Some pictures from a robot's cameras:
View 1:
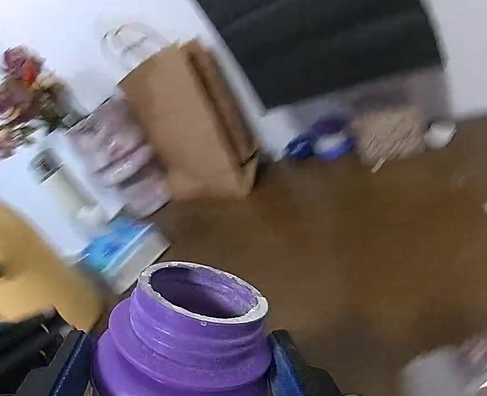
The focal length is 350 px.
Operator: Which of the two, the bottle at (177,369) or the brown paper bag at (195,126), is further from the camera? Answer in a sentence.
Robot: The brown paper bag lies farther out.
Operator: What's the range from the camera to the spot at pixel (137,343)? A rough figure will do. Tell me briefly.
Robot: 9cm from the camera.
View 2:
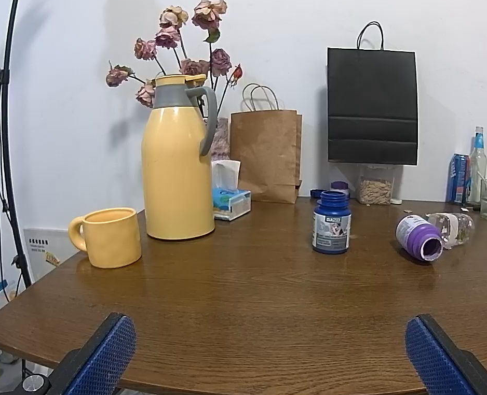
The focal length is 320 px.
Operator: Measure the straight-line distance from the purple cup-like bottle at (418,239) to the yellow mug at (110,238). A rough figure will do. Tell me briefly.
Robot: Around 49cm.
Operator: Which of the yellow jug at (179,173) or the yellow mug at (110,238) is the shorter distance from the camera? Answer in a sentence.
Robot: The yellow mug is nearer.
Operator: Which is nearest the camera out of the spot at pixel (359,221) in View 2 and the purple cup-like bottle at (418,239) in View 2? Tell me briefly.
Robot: The purple cup-like bottle at (418,239) in View 2.
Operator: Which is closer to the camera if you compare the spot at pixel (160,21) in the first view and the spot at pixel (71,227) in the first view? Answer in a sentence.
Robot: The spot at pixel (160,21) in the first view is nearer.
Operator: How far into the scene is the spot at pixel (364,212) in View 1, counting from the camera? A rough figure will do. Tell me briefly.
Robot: About 40cm.
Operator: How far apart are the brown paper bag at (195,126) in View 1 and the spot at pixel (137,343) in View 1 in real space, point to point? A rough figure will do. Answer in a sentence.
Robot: I'd say 49cm.
